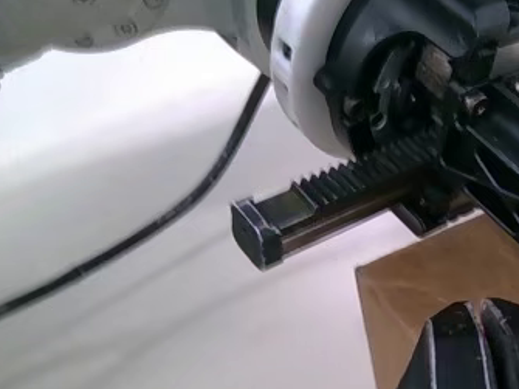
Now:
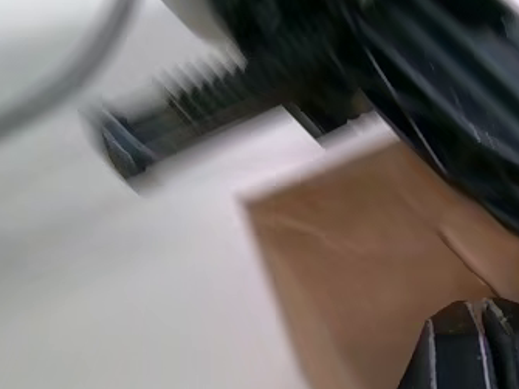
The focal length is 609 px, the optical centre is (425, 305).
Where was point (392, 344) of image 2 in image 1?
out of view
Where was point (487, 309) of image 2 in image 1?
on the gripper
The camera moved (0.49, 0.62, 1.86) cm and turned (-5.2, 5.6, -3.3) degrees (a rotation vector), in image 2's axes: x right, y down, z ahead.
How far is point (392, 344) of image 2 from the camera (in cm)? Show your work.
In image 1: out of view, so can't triangulate
Depth ≈ 11.5 cm
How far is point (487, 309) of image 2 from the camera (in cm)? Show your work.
In image 1: it moves with the camera, so can't triangulate
Depth ≈ 9.9 cm
